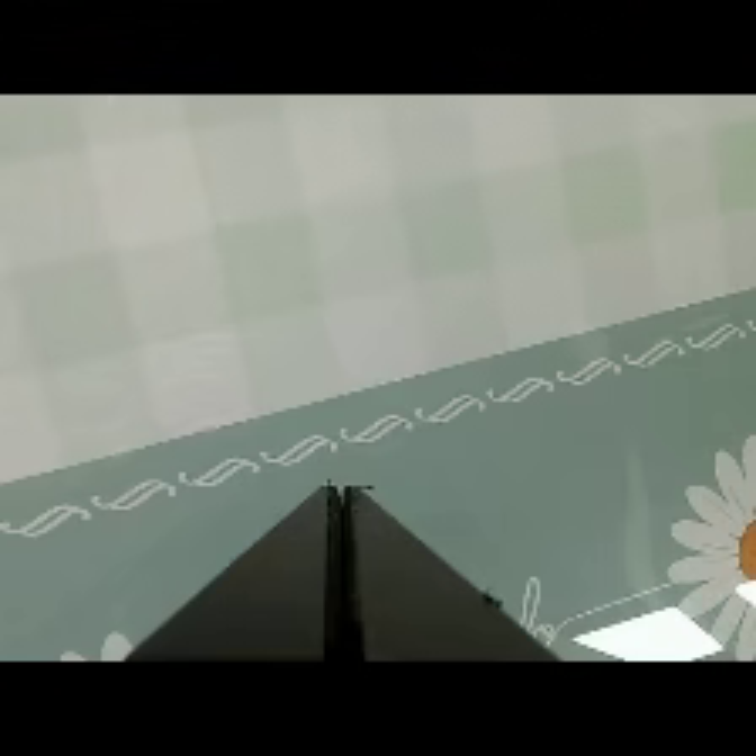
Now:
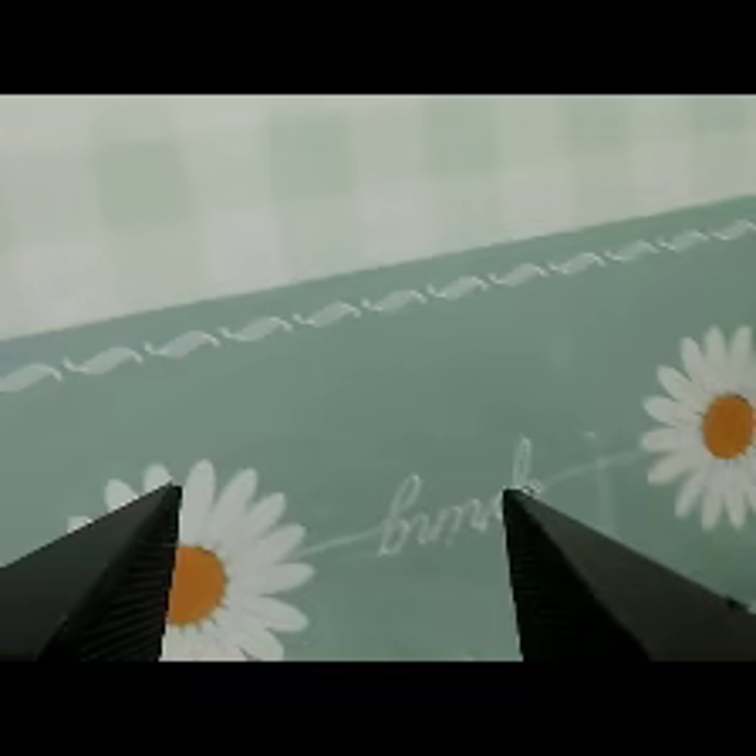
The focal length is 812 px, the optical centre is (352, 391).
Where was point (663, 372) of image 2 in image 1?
[692, 493]
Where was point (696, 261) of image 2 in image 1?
[735, 366]
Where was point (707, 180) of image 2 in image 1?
out of view
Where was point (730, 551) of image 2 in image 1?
out of view
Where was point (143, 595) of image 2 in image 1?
on the gripper
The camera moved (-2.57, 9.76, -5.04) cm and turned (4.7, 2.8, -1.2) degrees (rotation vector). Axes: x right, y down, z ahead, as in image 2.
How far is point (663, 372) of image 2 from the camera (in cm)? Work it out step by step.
In image 1: (692, 493)
Lens distortion: small
With the camera's turn undone = (692, 493) rotated by (-4.7, -2.8, 1.2) degrees = (648, 566)
Shift in y = 566 - 372 = 194 px
Pixels from centre = 566 - 391 = 175 px
Depth = (focal length * move down - pixels from centre * move ahead) / shift = (812 * 9.76 - 175 * (-5.04)) / 194 = (7925.12 - (-882)) / 194 = 8807.12 / 194 = 45.4 cm
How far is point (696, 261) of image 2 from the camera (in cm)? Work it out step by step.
In image 1: (735, 366)
Lens distortion: small
With the camera's turn undone = (735, 366) rotated by (-4.7, -2.8, 1.2) degrees = (688, 440)
Shift in y = 440 - 261 = 179 px
Pixels from centre = 440 - 391 = 49 px
Depth = (focal length * move down - pixels from centre * move ahead) / shift = (812 * 9.76 - 49 * (-5.04)) / 179 = (7925.12 - (-246.96)) / 179 = 8172.08 / 179 = 45.7 cm
